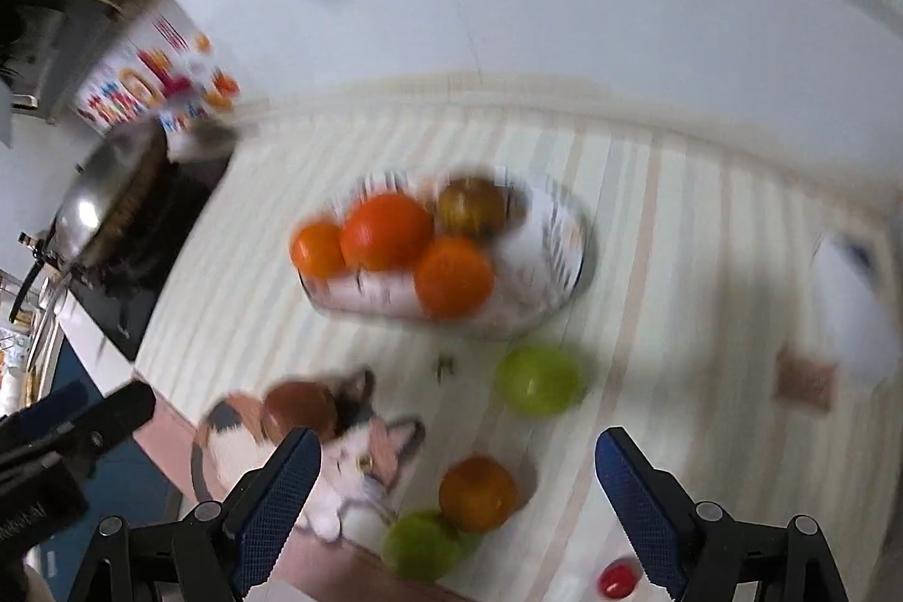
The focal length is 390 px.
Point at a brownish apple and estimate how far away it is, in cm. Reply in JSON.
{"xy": [473, 206], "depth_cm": 29.9}
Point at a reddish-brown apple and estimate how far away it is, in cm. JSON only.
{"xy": [300, 410], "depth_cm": 28.8}
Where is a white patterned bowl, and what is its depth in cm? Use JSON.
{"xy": [559, 234], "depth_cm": 32.0}
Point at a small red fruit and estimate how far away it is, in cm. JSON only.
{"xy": [617, 580], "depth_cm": 21.2}
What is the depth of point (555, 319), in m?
0.313
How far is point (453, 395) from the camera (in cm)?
31.4
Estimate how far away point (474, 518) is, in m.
0.232
